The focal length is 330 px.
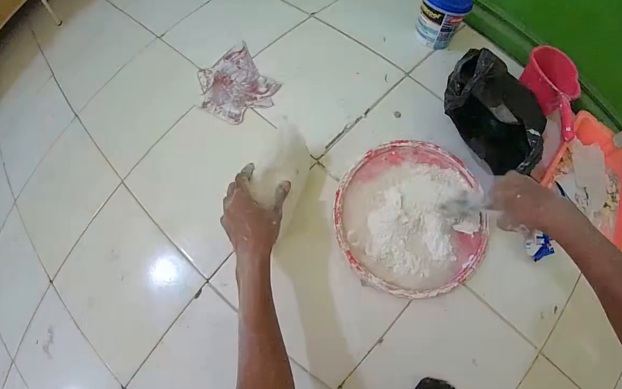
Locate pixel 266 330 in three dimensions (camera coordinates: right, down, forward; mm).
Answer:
(-58, 165, 376)

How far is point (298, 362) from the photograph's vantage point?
51.0 cm

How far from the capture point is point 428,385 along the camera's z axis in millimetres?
466

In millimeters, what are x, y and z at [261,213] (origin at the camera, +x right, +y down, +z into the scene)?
(-68, 25, 448)

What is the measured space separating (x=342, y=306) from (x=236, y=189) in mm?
260

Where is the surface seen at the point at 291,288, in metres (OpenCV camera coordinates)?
(-0.035, 0.161, 0.550)

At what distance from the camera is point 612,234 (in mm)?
536

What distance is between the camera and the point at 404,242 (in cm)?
54.8

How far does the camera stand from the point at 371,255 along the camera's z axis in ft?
1.799

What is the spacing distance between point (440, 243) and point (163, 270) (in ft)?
1.657

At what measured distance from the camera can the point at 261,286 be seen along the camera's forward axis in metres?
0.401

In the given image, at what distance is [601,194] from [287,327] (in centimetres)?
76.9

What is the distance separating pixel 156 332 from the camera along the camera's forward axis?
0.518 metres

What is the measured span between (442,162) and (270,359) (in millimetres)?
469

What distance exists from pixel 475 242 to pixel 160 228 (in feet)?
1.955

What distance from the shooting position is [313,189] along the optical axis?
1.970 ft

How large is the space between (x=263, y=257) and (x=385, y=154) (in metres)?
0.316

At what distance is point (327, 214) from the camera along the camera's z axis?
584mm
